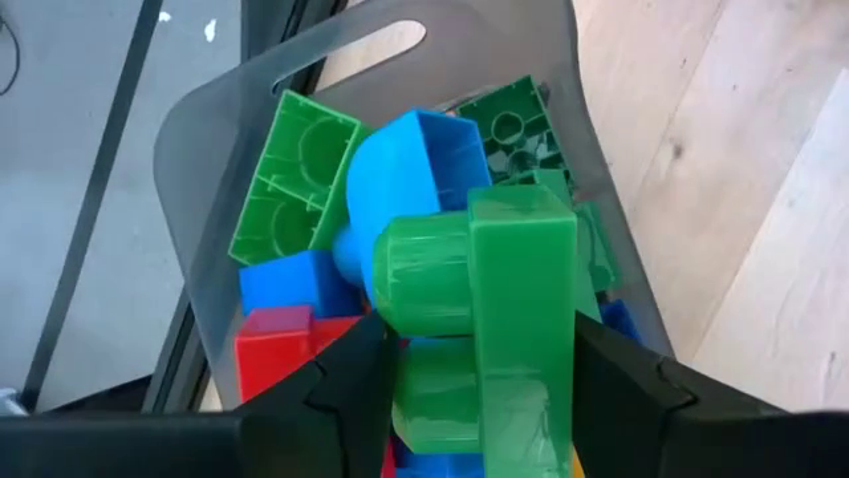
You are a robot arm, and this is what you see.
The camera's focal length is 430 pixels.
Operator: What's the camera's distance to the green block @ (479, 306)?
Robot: 3.1 in
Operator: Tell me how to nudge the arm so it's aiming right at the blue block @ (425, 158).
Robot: 0.4 in to the left and 1.5 in up
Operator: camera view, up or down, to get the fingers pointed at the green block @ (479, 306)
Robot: up
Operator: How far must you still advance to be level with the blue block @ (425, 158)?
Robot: 0.9 in
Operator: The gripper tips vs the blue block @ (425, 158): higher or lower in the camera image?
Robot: lower
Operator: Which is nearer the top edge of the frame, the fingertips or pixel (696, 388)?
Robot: the fingertips
